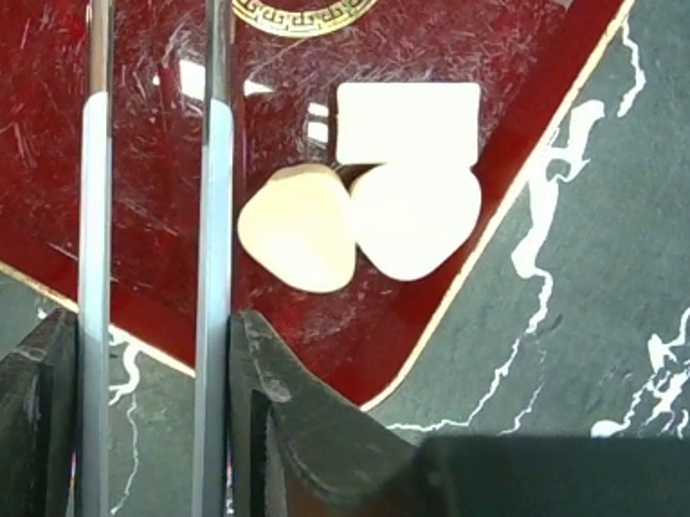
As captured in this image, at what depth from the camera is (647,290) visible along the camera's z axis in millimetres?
243

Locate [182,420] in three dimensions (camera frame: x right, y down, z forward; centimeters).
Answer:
(-5.0, 5.0, 23.5)

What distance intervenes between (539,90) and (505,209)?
0.111ft

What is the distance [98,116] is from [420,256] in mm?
101

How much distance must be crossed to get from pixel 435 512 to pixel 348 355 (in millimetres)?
192

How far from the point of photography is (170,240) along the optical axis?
8.78 inches

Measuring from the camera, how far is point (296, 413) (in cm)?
9.4

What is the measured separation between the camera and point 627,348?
0.804ft

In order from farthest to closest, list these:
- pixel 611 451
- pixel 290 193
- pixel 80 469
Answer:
pixel 290 193 → pixel 80 469 → pixel 611 451

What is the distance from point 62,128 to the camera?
21.4cm

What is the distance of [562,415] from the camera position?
247 millimetres

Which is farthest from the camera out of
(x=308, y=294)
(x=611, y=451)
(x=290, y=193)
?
(x=308, y=294)

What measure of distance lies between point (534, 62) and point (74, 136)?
0.130 metres

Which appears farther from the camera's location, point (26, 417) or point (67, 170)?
point (67, 170)

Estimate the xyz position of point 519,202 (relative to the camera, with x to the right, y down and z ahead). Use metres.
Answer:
(0.048, -0.016, 0.234)

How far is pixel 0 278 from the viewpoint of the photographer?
22.2 cm

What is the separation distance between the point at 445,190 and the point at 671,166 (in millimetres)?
70

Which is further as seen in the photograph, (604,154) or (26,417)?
(604,154)

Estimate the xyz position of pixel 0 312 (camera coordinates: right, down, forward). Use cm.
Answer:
(-10.4, 1.7, 22.4)

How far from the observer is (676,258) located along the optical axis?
0.794 feet

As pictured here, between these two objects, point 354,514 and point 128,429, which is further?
point 128,429

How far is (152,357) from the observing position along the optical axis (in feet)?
0.757

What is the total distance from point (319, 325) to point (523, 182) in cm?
6.8
